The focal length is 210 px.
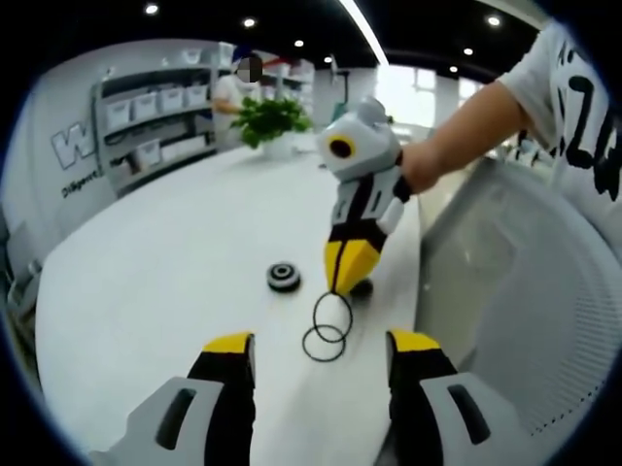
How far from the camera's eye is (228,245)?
32.9cm

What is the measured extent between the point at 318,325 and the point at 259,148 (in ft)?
4.169

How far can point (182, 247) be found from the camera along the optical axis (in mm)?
324

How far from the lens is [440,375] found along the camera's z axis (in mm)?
58

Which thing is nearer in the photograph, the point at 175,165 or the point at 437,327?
the point at 437,327

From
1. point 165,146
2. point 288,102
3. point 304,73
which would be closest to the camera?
point 288,102

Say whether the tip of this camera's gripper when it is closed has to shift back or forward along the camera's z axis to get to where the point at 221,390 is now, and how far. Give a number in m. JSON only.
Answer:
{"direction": "back", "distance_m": 0.063}

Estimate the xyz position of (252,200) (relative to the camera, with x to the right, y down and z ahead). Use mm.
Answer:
(-161, -94, 483)

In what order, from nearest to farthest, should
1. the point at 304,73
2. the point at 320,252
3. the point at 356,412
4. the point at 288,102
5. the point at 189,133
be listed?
the point at 356,412, the point at 320,252, the point at 288,102, the point at 189,133, the point at 304,73

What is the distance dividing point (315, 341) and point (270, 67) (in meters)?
3.928

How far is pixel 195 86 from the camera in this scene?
151.1 centimetres

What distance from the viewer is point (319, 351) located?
180 mm

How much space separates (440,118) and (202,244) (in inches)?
195.91

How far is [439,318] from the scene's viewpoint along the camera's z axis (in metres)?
0.234

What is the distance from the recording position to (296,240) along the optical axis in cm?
33.8

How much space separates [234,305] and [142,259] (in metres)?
0.249

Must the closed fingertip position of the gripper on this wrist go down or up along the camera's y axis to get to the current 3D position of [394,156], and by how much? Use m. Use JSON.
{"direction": "up", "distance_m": 0.139}

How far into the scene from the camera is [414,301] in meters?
0.227

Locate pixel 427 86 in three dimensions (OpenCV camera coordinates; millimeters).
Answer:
(2407, -3353, 3171)

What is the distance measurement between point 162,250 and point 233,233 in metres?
0.151

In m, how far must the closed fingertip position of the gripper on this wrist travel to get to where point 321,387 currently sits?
0.080

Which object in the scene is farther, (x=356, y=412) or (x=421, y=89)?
(x=421, y=89)

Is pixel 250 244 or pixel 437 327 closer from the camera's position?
pixel 437 327

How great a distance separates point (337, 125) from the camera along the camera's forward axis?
174mm

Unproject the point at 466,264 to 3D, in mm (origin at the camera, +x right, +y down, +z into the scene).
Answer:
(215, 37, 242)

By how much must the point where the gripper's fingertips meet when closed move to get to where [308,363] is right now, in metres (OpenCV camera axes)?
(-0.012, 0.059, 0.054)

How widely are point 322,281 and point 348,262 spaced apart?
4.01 inches
